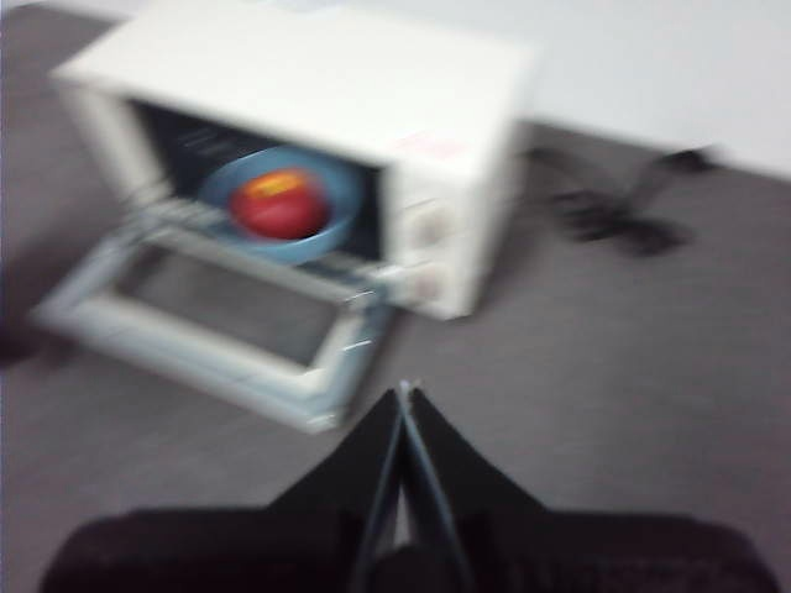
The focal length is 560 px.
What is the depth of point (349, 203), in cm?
48.9
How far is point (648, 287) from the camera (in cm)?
60.9
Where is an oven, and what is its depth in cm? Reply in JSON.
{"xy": [370, 113], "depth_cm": 43.9}
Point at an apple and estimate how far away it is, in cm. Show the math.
Pixel: (278, 204)
Edge pixels: (238, 224), (322, 191)
Apparent size = sqrt((322 - 238)**2 + (224 - 191)**2) = 90 px
Actual size ~ 7.5 cm
Depth = focal length * actual size / apparent size = 560 * 7.5 / 90 = 46.7 cm
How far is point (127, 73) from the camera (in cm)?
46.1
